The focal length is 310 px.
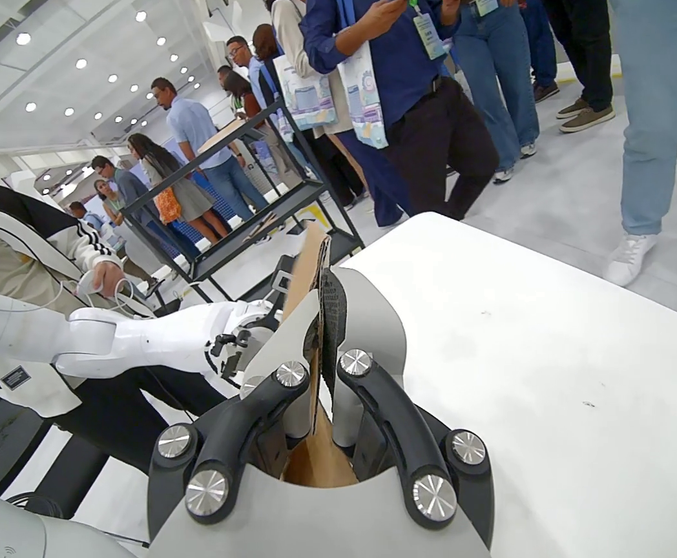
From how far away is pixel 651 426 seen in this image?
0.844 feet

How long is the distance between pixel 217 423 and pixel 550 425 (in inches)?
14.09

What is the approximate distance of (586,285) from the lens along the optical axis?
0.398 meters

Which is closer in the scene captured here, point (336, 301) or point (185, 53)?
point (336, 301)

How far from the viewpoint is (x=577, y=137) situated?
1985mm

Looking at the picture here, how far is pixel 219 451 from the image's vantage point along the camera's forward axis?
2.52 inches

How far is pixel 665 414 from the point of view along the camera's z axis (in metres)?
0.257

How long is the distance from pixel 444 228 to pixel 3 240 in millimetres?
977

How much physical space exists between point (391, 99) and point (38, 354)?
3.615 feet

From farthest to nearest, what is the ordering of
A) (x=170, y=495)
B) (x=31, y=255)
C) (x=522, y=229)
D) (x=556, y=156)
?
(x=556, y=156), (x=522, y=229), (x=31, y=255), (x=170, y=495)

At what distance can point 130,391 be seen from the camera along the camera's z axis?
761 millimetres

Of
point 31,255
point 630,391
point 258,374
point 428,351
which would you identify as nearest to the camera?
point 258,374

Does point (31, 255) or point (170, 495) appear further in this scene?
point (31, 255)

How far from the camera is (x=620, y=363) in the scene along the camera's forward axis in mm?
310

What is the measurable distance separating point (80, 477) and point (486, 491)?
130.6 cm

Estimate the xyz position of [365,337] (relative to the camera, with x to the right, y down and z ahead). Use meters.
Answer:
(0.008, 0.019, 0.098)

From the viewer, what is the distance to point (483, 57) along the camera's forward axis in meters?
1.642

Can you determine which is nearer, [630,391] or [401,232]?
[630,391]

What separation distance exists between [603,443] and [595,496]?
49mm

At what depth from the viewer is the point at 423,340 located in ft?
1.575

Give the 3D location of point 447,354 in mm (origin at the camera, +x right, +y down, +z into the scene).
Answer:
(150, 109, 438)

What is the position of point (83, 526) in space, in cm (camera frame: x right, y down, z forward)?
(-33.3, 32.1, 36.8)

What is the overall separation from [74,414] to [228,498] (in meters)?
0.882
